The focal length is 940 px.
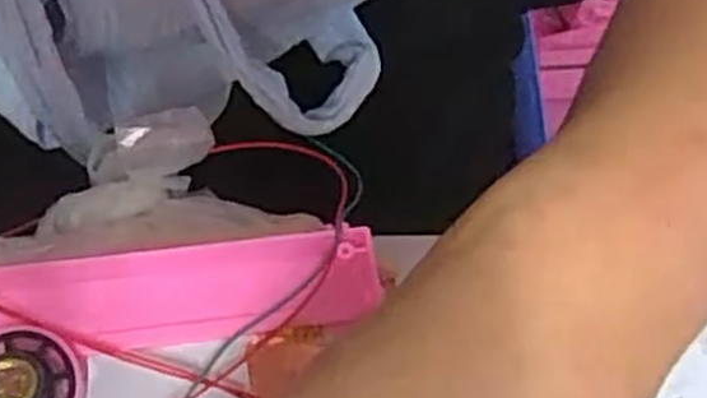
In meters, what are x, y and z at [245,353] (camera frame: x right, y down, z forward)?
(-0.028, 0.040, 0.241)

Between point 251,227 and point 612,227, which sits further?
point 251,227

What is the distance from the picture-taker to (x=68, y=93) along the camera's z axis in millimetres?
277

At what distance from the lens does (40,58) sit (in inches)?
10.54

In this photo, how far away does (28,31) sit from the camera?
259 millimetres

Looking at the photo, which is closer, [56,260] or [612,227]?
[612,227]

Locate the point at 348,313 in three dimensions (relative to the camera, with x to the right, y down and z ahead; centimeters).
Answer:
(-0.1, 2.9, 24.2)

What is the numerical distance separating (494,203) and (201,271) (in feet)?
0.306

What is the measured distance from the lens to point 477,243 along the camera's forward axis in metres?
0.180

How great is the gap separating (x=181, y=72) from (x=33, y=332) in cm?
13.1

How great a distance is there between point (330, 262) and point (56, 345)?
7.2 centimetres

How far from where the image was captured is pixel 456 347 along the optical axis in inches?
6.36

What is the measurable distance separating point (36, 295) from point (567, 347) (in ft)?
0.457

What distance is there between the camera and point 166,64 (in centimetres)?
32.9

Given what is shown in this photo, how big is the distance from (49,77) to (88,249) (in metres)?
0.061

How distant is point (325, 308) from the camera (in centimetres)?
24.4

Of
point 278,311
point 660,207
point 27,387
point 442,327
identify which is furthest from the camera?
point 278,311

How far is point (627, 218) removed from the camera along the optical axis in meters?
0.182

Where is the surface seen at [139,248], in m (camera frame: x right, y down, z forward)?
(-0.057, 0.013, 0.248)

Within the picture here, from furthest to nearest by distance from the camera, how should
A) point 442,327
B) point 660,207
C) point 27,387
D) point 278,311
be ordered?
point 278,311, point 27,387, point 660,207, point 442,327

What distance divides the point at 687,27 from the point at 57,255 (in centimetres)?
16.8

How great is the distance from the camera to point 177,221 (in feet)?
0.839

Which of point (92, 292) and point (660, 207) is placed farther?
point (92, 292)
